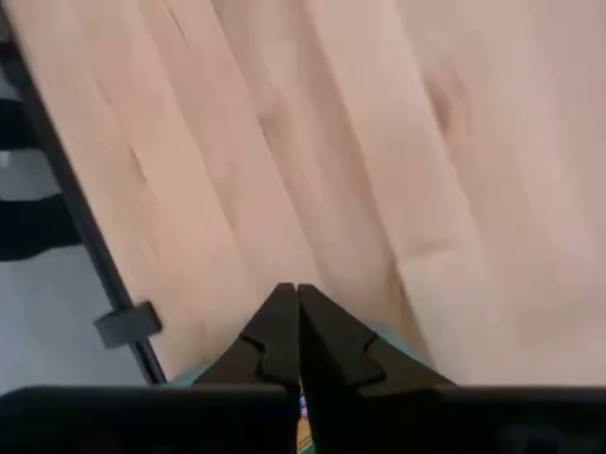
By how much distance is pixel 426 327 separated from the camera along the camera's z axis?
0.247m

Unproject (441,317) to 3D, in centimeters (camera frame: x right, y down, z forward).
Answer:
(7.8, 5.2, 24.3)

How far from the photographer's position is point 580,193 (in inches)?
8.41

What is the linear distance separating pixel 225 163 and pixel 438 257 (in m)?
0.138

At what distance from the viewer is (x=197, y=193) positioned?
0.264 meters

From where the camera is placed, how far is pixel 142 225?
28.0cm

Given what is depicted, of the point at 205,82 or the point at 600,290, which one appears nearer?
the point at 600,290

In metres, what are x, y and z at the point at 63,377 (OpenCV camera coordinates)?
(-0.853, 0.540, 1.370)

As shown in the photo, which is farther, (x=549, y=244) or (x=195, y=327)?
(x=195, y=327)

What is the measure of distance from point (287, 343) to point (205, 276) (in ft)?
0.705

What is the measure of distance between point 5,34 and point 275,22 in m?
0.198

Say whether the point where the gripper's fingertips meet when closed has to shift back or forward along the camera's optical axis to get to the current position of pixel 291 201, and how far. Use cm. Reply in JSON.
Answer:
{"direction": "forward", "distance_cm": 14.0}

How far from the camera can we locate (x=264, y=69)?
9.31 inches

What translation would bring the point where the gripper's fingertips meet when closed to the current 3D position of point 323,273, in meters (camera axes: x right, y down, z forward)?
(0.013, 0.009, 0.145)

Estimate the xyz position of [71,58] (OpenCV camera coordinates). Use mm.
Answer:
(-159, -116, 266)

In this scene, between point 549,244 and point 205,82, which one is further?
point 205,82

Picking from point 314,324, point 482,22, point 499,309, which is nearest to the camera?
point 314,324

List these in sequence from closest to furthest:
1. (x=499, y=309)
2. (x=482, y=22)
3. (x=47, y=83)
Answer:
(x=482, y=22) < (x=499, y=309) < (x=47, y=83)

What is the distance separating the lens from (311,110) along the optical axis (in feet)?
0.772

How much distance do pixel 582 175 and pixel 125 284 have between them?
0.946ft

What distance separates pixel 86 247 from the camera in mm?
296

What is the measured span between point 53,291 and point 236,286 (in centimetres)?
130.6

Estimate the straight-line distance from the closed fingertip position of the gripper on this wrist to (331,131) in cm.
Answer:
14.6

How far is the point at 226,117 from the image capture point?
248 millimetres

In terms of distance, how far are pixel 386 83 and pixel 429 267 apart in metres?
0.104

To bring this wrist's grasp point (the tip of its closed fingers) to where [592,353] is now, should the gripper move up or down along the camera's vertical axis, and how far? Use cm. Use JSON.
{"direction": "down", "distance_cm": 4.7}

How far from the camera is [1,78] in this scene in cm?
29.3
